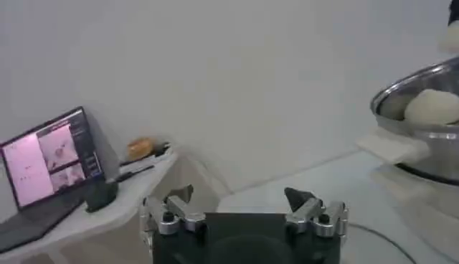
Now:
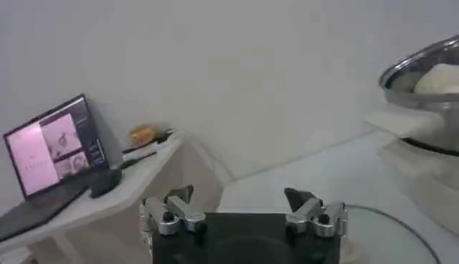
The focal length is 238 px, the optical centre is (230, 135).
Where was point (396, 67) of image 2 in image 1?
[386, 91]
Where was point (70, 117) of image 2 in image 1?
[68, 129]
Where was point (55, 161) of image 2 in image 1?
[51, 173]
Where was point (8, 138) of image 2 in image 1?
[4, 148]
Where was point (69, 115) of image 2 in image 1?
[66, 126]
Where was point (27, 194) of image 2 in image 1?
[21, 205]
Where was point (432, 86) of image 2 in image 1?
[419, 112]
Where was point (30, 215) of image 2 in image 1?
[24, 229]
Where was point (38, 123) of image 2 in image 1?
[35, 134]
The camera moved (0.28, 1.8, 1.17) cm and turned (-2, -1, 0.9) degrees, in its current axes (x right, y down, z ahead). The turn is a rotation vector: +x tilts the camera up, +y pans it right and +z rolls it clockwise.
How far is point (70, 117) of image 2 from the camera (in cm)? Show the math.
Same point in image 1: (68, 129)
Lens distortion: small
Corrected for the turn = (68, 129) rotated by (2, 1, -0.9) degrees = (74, 123)
Shift in y = 123 - 117 = 6 px, too small to triangulate
Depth ≈ 75.7 cm
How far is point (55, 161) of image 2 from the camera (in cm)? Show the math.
Same point in image 1: (51, 173)
Lens distortion: small
Corrected for the turn = (51, 173) rotated by (2, 1, -0.9) degrees = (59, 167)
Shift in y = 167 - 161 = 6 px, too small to triangulate
Depth ≈ 77.5 cm
